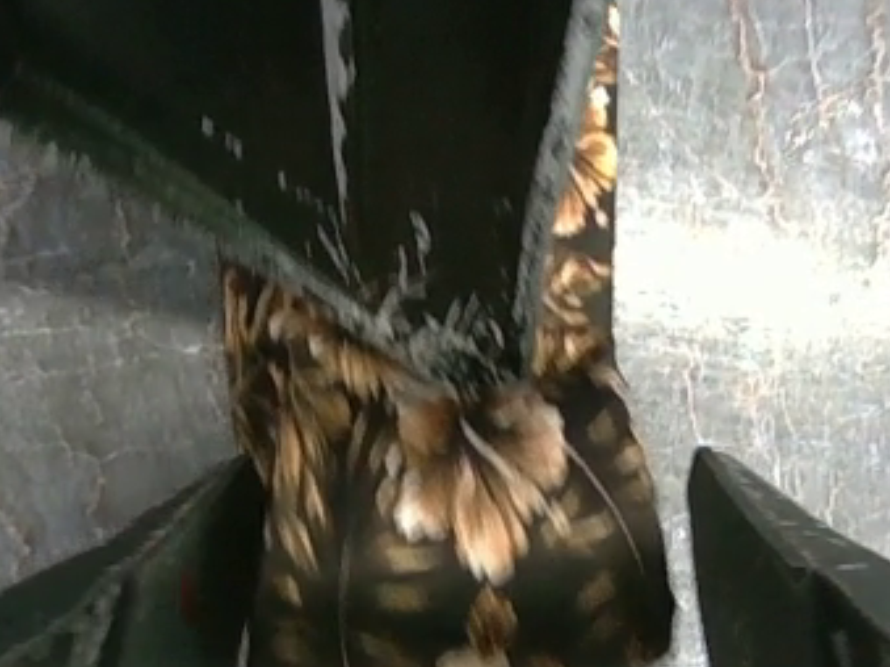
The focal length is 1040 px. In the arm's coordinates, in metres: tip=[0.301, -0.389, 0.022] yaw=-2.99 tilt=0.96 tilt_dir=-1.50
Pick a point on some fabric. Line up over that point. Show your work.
Fabric: pixel (460, 539)
Going straight down, the gripper lands at: (473, 481)
Gap right in the image ≈ -0.003 m
Gap up in the image ≈ -0.007 m
Image right, in the arm's axes = (cos(yaw), sin(yaw)) = (cos(-2.99), sin(-2.99)) = (-0.989, -0.151)
Image up, in the arm's axes = (-sin(yaw), cos(yaw)) = (0.151, -0.989)
Move = gap right * image right + gap up * image up = -0.003 * (-0.989, -0.151) + (-0.007) * (0.151, -0.989) = (0.002, 0.007) m
New position = tip + move = (0.301, -0.389) + (0.002, 0.007) = (0.303, -0.382) m
Distance to move = sqrt(0.002^2 + 0.007^2) = 0.007 m
Lined up before moving (within 0.02 m)? 0.007 < 0.02, so yes
